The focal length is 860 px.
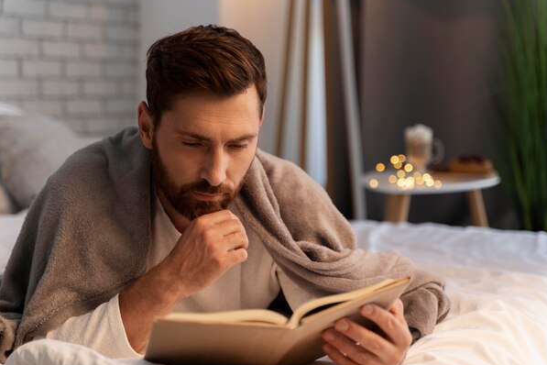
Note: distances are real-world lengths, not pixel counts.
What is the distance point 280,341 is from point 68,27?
2463 mm

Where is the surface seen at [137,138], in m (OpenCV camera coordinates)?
(-0.24, -0.08, 1.52)

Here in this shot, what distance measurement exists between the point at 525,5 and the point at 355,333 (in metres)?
3.02

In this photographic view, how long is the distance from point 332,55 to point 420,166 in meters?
0.78

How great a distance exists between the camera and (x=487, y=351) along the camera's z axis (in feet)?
4.64

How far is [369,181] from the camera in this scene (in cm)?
342

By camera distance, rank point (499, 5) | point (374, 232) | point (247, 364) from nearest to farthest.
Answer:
point (247, 364)
point (374, 232)
point (499, 5)

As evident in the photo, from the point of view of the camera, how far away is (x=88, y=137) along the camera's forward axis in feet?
11.1

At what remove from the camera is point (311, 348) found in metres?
1.18

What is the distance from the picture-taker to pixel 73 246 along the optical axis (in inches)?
54.2

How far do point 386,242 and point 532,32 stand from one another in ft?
6.27

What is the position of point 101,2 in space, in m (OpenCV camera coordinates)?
(-0.68, -0.71, 3.36)

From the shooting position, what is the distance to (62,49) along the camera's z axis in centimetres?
323

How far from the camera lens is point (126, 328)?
51.1 inches

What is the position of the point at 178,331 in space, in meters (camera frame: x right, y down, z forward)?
(-0.11, 0.17, 0.96)

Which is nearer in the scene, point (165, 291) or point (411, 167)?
point (165, 291)

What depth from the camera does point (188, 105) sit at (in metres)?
1.31

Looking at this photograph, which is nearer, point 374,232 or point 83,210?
point 83,210

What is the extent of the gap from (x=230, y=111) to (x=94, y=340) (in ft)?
1.31

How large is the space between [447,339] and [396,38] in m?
2.93

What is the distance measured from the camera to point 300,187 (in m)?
1.59

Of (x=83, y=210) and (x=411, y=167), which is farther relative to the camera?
(x=411, y=167)

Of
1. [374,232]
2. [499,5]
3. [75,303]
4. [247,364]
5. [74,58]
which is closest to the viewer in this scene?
[247,364]
